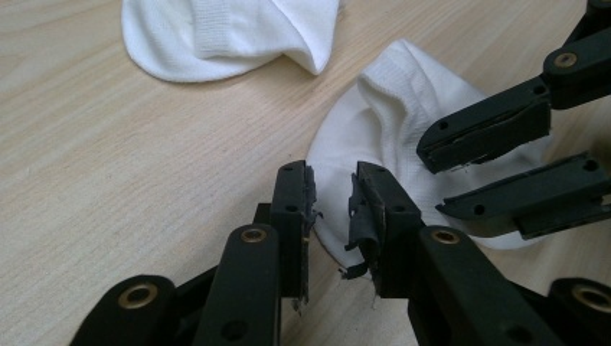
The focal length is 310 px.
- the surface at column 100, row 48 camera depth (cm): 14
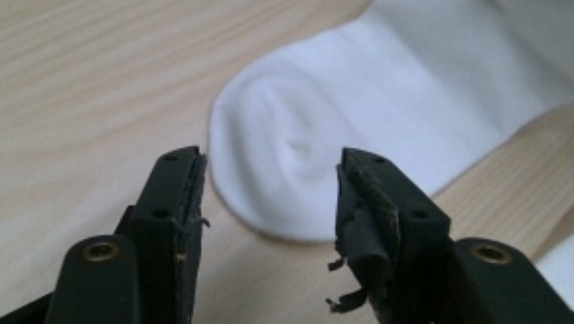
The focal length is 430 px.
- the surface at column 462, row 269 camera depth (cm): 7
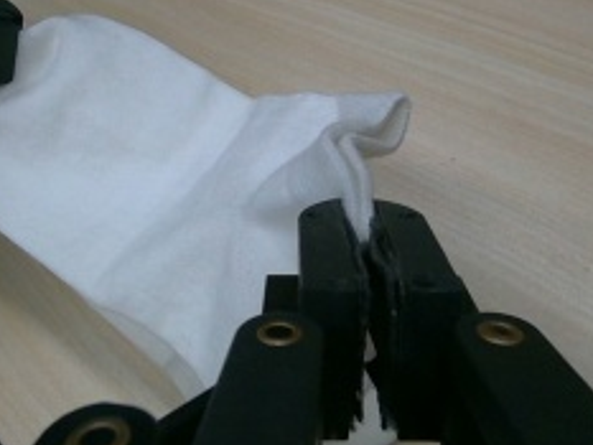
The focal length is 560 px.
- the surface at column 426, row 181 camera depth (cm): 19
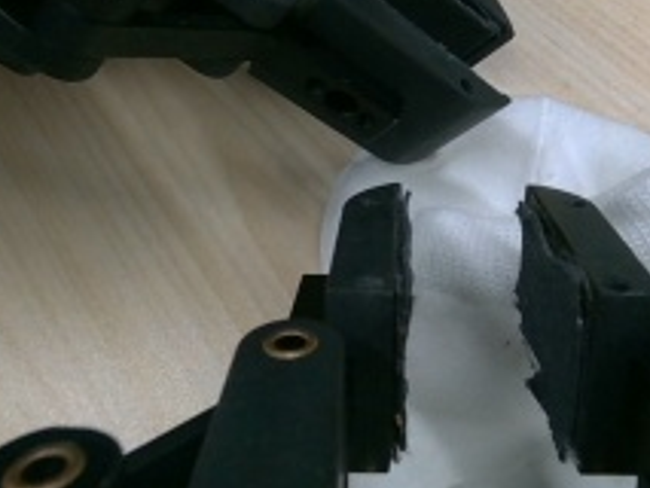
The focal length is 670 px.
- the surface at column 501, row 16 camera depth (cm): 12
